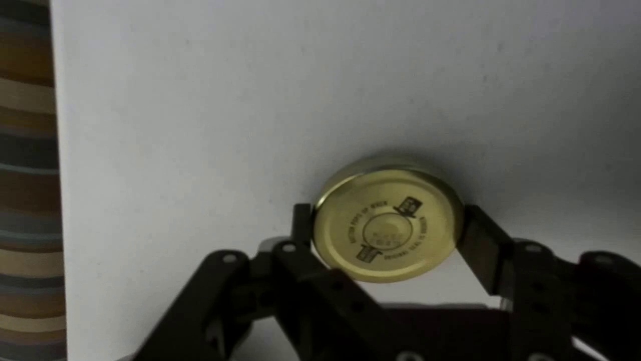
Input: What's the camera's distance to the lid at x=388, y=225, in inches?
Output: 6.1 inches
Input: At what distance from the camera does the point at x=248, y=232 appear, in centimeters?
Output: 18.3 centimeters
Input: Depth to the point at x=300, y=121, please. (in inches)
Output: 6.1 inches
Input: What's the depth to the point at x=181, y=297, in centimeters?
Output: 9.5 centimeters
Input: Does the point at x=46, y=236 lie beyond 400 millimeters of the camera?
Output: No
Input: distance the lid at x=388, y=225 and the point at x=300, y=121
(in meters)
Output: 0.058 meters
